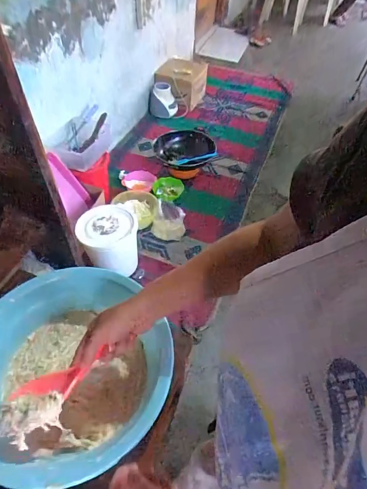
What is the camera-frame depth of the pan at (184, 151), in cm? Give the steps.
Edges: (154, 153), (216, 145)
Actual span parallel to the image plane ≈ 35.7 cm
Span in the image = √((216 - 154)² + (153 - 145)²) = 63 px
Focal length ≈ 330 px
Depth = focal length × actual span / span in the image = 330 × 35.7 / 63 = 187.0 cm
